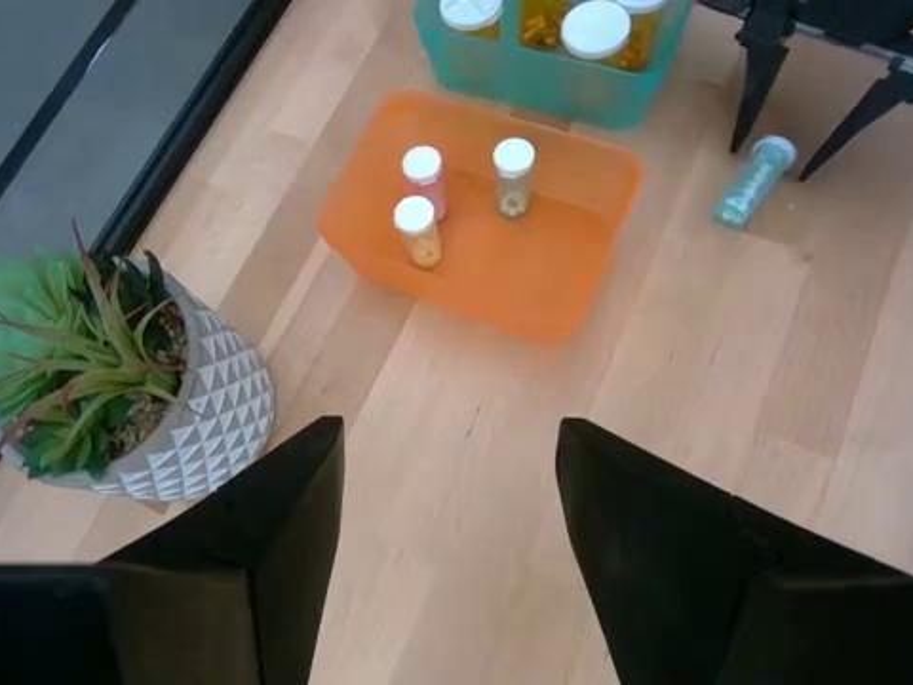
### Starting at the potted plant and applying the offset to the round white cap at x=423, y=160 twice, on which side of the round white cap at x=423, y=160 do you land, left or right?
right

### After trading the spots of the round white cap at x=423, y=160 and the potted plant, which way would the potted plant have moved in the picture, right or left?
right

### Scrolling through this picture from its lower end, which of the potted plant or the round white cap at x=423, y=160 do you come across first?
the potted plant

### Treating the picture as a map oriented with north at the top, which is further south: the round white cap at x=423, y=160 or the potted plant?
the potted plant

